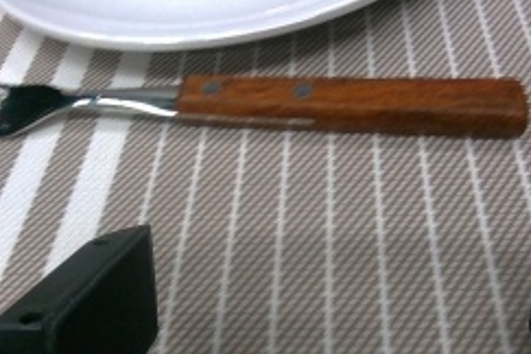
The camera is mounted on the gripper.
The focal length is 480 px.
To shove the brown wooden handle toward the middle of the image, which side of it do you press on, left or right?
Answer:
right
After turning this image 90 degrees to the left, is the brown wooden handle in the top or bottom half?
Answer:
top
